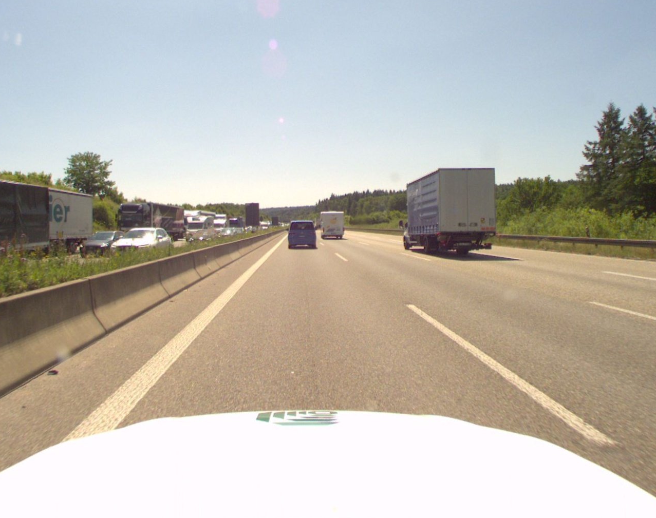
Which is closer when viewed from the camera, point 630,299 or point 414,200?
point 630,299

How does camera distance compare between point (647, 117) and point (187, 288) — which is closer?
point (187, 288)

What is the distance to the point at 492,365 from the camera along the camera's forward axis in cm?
557

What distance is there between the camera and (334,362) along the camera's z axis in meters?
5.59

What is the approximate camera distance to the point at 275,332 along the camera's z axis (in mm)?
7188

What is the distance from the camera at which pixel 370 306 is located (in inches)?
371

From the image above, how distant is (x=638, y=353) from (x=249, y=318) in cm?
530

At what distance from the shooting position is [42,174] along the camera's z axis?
7176 cm

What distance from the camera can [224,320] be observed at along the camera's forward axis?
812cm

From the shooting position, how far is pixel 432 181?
2382cm

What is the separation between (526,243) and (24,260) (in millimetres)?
30613

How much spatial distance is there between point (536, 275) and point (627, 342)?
8.65 meters

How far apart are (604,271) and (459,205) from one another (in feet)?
21.9

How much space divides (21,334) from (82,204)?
30.3m

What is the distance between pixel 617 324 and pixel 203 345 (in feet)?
20.1

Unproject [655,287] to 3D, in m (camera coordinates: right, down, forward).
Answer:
(7.61, 0.60, 12.40)

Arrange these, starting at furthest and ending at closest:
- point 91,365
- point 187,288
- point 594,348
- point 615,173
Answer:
1. point 615,173
2. point 187,288
3. point 594,348
4. point 91,365

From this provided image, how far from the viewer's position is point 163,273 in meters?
10.6

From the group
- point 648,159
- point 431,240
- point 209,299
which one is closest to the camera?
point 209,299

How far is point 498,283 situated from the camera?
13.1m

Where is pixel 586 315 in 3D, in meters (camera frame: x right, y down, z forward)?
(4.18, 0.89, 8.60)

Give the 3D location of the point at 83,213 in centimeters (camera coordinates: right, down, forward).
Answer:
(-1646, -305, 3209)
